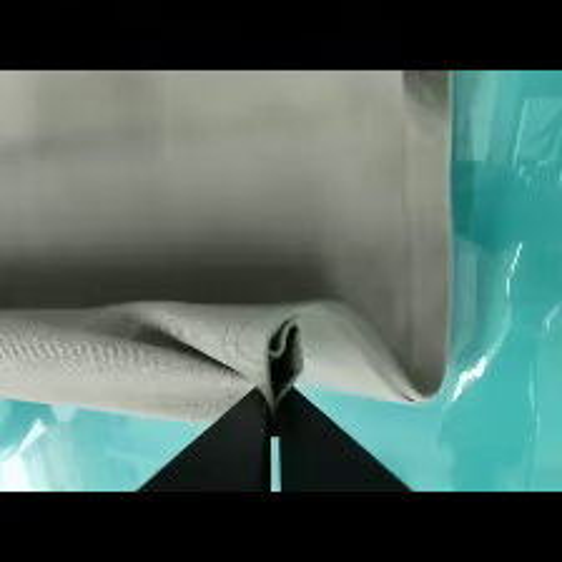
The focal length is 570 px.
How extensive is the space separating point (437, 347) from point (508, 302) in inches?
1.36

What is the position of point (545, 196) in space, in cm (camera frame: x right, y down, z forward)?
(11.7, -4.5, 22.3)

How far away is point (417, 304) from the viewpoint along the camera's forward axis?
0.825ft

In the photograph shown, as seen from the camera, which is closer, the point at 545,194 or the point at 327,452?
the point at 327,452

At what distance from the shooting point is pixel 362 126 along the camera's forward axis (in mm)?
236

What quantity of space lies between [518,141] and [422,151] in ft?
0.114

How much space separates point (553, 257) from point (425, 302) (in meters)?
0.052

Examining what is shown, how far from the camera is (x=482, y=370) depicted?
10.14 inches

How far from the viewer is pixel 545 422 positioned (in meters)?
0.257

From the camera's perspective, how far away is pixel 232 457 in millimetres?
117

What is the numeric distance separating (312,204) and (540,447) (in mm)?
151

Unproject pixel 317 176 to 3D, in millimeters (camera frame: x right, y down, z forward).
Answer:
(32, -58, 248)

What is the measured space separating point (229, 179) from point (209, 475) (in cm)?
17.8

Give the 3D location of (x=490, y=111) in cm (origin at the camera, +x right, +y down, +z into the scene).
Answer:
(9.4, -7.7, 22.0)

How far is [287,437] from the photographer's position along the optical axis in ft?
0.443

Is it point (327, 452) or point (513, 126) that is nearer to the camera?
point (327, 452)

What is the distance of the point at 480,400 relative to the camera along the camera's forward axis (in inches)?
10.37

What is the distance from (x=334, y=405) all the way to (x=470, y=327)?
7.6 cm

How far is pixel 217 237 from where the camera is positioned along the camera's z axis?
0.271 metres

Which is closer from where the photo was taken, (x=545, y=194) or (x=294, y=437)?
(x=294, y=437)

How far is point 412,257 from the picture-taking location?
24.6 cm
